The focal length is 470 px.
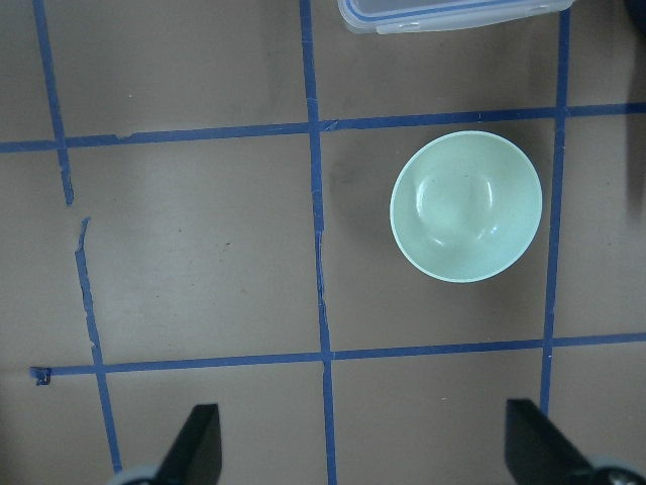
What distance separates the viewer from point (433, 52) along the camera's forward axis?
437mm

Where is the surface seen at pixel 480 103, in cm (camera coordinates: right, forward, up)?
(14.9, 44.8, 13.2)

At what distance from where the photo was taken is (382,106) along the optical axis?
44.8cm

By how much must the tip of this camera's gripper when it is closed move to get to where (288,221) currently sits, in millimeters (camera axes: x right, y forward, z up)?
(-49, 312, 79)

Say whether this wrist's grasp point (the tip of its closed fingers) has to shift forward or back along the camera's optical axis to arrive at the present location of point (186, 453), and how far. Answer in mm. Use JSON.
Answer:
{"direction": "back", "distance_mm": 44}

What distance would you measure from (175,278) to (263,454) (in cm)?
22.6

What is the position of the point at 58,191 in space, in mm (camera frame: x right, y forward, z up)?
(-264, 463, 50)

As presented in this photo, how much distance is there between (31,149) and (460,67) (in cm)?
41.8

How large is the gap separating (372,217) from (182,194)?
19.1 cm

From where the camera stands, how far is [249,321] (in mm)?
496

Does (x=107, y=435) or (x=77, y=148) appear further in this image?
(x=107, y=435)

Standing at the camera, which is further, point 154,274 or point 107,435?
point 107,435

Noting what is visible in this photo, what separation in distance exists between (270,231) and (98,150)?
0.600 feet

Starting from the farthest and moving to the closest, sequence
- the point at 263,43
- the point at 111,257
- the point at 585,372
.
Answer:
the point at 585,372, the point at 111,257, the point at 263,43

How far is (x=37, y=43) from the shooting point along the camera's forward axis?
1.417 feet

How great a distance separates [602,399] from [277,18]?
0.525 metres

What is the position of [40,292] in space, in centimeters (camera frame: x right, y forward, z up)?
(-29.5, 48.6, -5.2)

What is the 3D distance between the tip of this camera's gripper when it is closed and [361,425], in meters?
0.395

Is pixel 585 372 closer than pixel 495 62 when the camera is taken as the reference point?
No

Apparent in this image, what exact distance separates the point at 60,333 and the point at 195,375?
149mm

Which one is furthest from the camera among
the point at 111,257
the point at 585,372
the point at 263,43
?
the point at 585,372

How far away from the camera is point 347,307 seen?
0.493m

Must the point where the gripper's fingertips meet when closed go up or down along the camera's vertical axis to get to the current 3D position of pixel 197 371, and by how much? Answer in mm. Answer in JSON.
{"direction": "down", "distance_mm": 82}

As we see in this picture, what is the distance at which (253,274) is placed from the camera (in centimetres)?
48.4

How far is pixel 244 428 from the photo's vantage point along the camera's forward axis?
0.525 meters

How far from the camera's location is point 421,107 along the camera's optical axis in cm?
44.8

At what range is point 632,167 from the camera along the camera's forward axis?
46.2 cm
